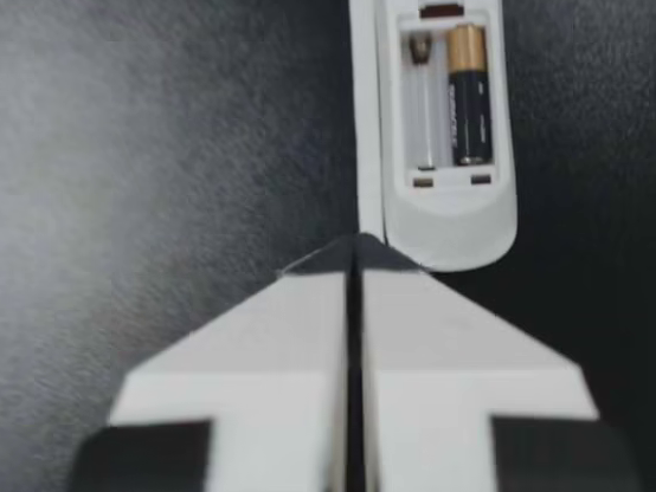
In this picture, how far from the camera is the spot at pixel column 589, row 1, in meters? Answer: Approximately 0.286 m
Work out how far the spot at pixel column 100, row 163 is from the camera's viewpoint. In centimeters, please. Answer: Approximately 29.2 cm
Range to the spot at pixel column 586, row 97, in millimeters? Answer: Approximately 283 mm
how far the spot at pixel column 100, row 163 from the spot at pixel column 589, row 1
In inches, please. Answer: Approximately 7.7 in
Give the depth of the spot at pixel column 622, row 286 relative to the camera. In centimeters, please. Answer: Approximately 27.5 cm
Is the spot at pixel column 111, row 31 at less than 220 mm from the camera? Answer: No
